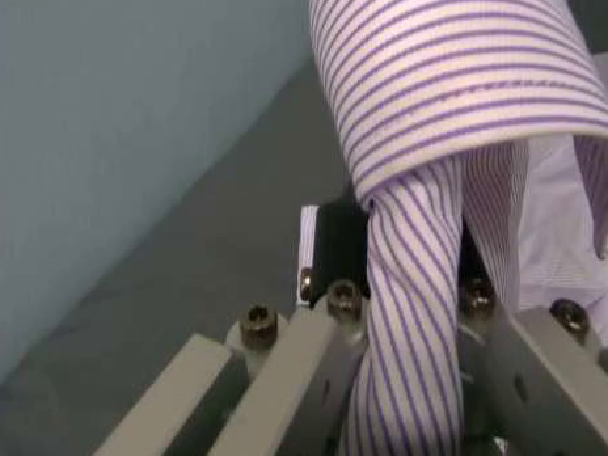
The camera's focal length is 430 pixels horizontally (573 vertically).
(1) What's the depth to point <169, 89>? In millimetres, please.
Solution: 566 mm
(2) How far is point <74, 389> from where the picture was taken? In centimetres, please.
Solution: 49.2 cm
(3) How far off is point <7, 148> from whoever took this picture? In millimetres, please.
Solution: 463 mm
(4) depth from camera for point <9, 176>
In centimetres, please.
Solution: 47.4 cm
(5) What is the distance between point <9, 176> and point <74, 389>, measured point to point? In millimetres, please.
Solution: 186 mm
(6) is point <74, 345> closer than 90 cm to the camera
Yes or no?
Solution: yes
